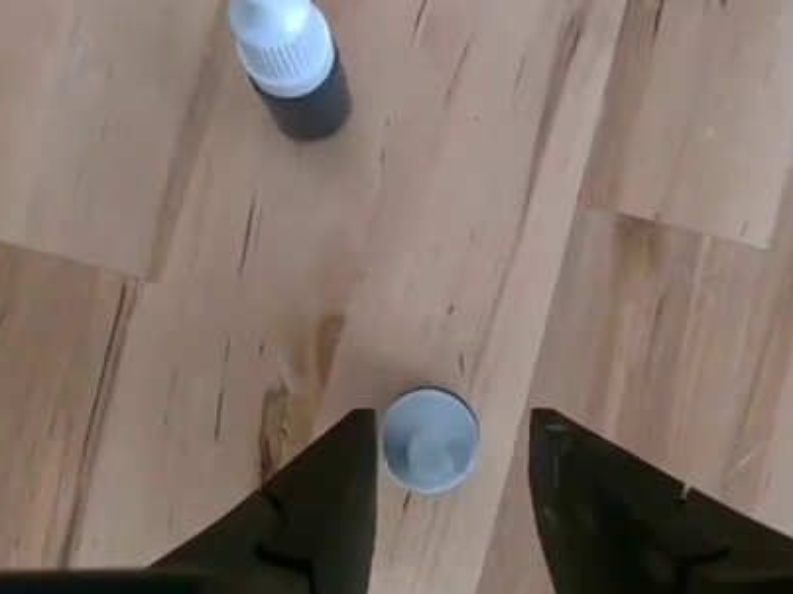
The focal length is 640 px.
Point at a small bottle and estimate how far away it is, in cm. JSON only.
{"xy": [290, 54], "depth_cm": 11.3}
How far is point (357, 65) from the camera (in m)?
0.151
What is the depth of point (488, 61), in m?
0.149
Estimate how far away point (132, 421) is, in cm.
14.7
